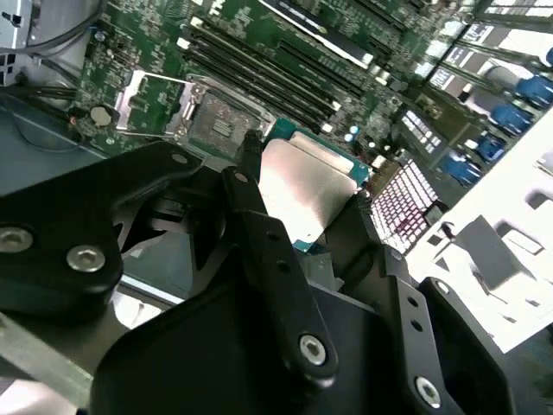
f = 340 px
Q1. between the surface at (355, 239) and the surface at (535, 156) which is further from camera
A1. Of the surface at (355, 239) and the surface at (535, 156), the one with the larger depth is the surface at (535, 156).

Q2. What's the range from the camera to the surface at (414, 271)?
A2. In this image, the depth of the surface at (414, 271) is roughly 23.4 cm.

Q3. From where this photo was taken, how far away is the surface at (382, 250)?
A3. The camera is separated from the surface at (382, 250) by 11.9 cm.

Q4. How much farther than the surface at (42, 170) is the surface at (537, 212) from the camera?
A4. The additional distance from the camera to the surface at (537, 212), beyond the surface at (42, 170), is 7.6 cm.

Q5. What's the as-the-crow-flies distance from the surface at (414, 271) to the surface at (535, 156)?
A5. The segment joining the surface at (414, 271) and the surface at (535, 156) has a length of 9.8 cm.

